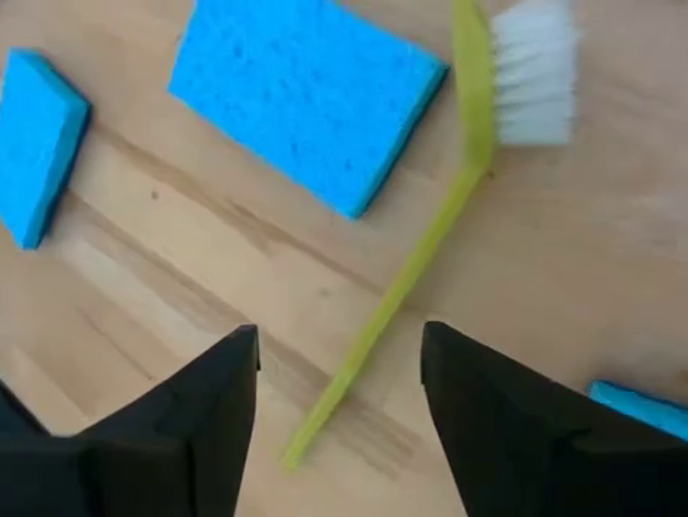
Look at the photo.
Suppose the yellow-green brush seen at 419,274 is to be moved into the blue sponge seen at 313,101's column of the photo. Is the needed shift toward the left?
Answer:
Yes.
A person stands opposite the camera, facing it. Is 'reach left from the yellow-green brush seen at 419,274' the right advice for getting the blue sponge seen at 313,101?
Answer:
No.
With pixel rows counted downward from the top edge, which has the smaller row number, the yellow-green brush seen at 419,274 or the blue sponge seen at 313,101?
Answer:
The blue sponge.
